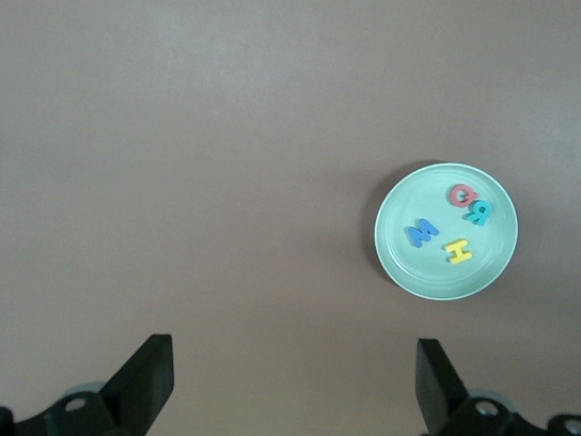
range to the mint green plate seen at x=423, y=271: 61.3 centimetres
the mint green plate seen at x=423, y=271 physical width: 19.8 centimetres
